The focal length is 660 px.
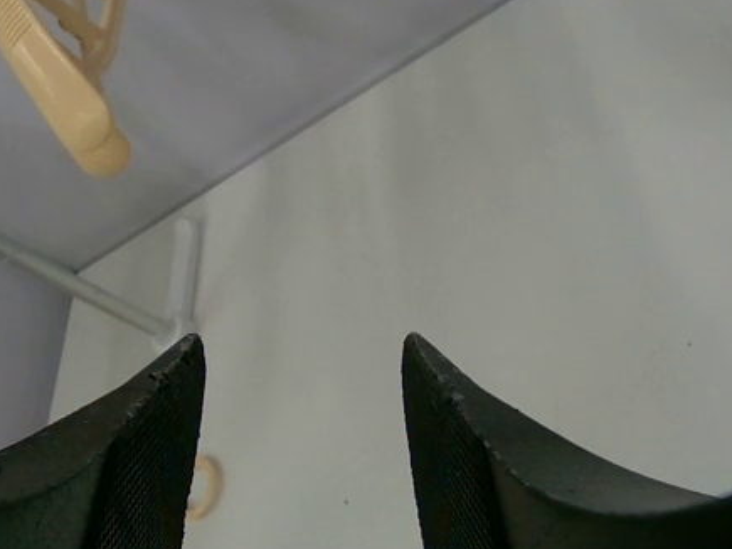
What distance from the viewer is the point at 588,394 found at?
0.516 meters

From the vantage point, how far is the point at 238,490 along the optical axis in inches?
26.98

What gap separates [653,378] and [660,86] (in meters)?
0.266

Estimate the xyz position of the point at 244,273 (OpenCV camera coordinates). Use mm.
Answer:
(-156, -1, 839)

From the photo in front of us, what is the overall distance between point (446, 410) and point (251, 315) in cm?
71.0

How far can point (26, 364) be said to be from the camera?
3.413ft

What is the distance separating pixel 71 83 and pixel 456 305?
0.451 m

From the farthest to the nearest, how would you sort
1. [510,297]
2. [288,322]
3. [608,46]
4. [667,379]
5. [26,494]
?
[288,322]
[608,46]
[510,297]
[667,379]
[26,494]

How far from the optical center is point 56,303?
1.129 m

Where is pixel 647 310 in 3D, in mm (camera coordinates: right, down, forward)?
(213, 27, 517)

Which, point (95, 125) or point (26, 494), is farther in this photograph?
point (95, 125)

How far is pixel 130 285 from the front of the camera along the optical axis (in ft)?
3.304

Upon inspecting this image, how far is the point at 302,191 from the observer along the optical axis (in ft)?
2.765

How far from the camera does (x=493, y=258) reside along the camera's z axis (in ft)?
2.039

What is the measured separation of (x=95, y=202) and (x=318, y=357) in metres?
0.543

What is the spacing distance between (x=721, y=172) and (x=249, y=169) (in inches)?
23.92

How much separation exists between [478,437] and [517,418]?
11mm

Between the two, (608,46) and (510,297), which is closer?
(510,297)

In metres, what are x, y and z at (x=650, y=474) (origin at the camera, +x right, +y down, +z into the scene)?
(0.194, 0.136, 0.468)

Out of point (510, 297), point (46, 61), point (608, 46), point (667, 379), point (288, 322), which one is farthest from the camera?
point (288, 322)

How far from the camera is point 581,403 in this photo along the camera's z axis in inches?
20.30

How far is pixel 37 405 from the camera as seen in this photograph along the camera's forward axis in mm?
1030

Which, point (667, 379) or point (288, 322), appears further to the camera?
point (288, 322)
